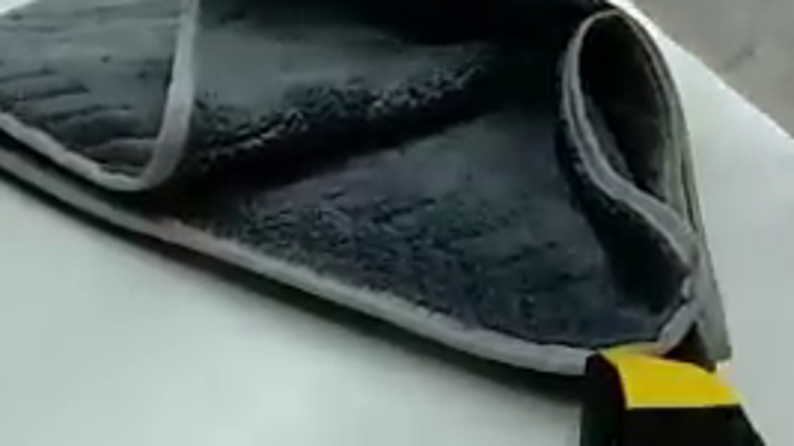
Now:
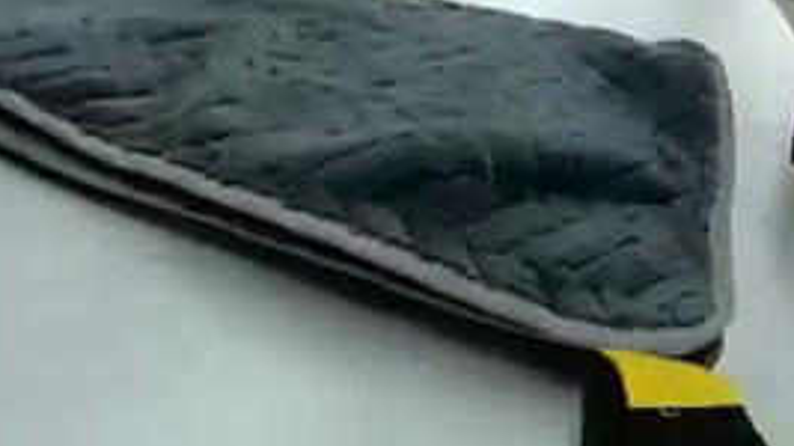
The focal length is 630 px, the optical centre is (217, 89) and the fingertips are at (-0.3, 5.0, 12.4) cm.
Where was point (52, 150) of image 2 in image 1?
[75, 187]
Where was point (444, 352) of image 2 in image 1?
[443, 375]
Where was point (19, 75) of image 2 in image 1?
[44, 114]
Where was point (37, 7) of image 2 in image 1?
[58, 44]
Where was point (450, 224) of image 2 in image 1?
[446, 256]
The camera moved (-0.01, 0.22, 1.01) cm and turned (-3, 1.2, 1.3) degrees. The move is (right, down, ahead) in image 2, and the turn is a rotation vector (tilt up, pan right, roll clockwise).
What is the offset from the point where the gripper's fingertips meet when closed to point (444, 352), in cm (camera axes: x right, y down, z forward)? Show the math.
Match in image 1: (443, 375)
Lens distortion: too large to triangulate
Depth by eye ≈ 15.2 cm
Right of the camera ≈ 6.1 cm
Down from the camera ≈ 7.1 cm
Offset = (right, down, depth) − fingertips = (6.1, 7.1, 15.2) − (-0.3, 5.0, 12.4) = (6.4, 2.1, 2.8) cm
Between the fingers? no
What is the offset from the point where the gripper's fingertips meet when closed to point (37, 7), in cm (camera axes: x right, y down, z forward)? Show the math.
Match in image 1: (58, 44)
Lens distortion: small
Without the rotation = (58, 44) rotated by (3, -1.2, -1.3) degrees = (42, 14)
Disparity in y = 14 − 7 = 7 px, too small to triangulate
Depth by eye ≈ 26.5 cm
Right of the camera ≈ -7.9 cm
Down from the camera ≈ -3.6 cm
Offset = (right, down, depth) − fingertips = (-7.9, -3.6, 26.5) − (-0.3, 5.0, 12.4) = (-7.6, -8.6, 14.1) cm
Between the fingers? no
